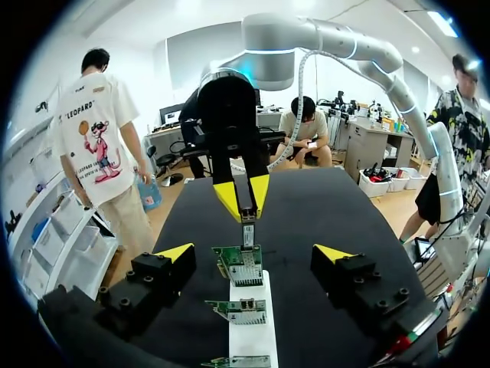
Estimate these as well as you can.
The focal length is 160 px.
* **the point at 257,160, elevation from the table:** 241mm
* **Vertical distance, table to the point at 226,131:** 276mm
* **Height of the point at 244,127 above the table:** 277mm
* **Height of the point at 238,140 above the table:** 264mm
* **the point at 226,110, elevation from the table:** 304mm
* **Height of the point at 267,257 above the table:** 0mm
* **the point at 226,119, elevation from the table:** 291mm
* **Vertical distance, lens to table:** 322mm
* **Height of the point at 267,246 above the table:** 0mm
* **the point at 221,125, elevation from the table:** 285mm
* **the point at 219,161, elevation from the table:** 246mm
